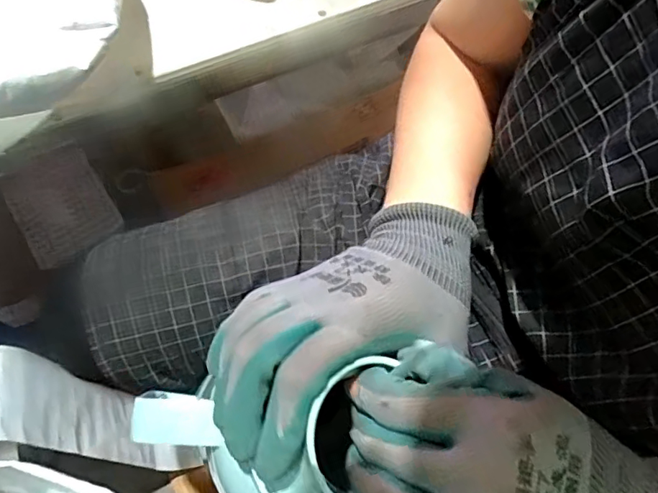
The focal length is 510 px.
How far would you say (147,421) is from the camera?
11.72 inches

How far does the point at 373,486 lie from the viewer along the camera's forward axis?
23.6 centimetres

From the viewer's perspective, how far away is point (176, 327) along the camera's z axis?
41.4cm

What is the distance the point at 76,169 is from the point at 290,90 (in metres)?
0.52

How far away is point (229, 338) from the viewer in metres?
0.27

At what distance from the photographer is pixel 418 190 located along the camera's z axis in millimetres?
396

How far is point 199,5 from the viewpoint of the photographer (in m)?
0.68

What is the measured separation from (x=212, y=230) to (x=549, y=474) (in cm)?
31.0

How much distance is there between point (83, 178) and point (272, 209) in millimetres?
804

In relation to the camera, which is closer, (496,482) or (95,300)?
(496,482)

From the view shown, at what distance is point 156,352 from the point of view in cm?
41.7

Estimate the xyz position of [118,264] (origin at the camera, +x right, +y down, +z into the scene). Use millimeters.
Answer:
(-175, 15, 421)

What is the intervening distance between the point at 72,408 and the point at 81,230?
0.64 metres

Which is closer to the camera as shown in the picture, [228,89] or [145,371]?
[145,371]

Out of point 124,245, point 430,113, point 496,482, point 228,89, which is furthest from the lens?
point 228,89

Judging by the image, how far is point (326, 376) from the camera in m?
0.25

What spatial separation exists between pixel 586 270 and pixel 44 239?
115.5 cm

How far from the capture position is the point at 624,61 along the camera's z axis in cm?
23.3

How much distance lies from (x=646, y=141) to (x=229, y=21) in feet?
2.03

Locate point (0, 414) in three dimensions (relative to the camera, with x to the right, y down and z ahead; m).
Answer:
(-0.348, 0.177, 0.538)

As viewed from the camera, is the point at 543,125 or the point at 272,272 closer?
the point at 543,125

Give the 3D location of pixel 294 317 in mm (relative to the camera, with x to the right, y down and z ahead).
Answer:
(-18, 36, 266)

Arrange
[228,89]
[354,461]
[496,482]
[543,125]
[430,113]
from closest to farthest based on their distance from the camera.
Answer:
[496,482], [354,461], [543,125], [430,113], [228,89]
